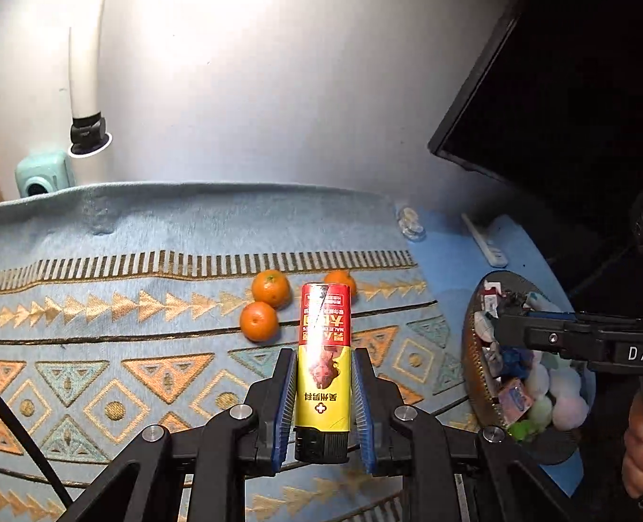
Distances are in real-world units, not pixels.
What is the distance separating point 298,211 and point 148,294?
206 mm

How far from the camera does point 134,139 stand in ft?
0.867

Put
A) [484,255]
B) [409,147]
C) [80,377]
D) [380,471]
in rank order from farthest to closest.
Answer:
[484,255]
[409,147]
[80,377]
[380,471]

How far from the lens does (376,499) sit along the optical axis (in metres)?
0.190

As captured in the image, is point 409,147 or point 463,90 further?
point 409,147

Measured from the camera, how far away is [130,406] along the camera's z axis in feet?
0.589

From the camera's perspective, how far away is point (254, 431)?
2.79 inches

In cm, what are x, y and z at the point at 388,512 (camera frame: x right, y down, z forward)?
(6.0, 22.2, 18.2)

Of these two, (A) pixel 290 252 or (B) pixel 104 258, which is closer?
(B) pixel 104 258

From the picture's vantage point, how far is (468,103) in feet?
0.724

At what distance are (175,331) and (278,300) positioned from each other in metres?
0.101

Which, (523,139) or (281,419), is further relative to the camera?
(523,139)

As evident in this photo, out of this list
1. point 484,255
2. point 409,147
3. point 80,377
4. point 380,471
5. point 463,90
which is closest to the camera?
point 380,471

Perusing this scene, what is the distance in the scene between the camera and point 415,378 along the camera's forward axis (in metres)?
0.284

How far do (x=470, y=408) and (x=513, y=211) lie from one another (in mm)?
505

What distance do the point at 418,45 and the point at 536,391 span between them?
1.358ft

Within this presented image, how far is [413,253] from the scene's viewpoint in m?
0.413

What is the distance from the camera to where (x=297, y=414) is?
103mm

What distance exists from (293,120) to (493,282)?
31.6cm

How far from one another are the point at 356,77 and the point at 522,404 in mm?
406

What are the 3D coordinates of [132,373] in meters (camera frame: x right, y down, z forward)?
(-0.163, 0.093, 0.198)

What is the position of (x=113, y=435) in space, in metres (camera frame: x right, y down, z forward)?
(-0.170, 0.136, 0.158)

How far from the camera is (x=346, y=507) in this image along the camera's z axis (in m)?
0.180
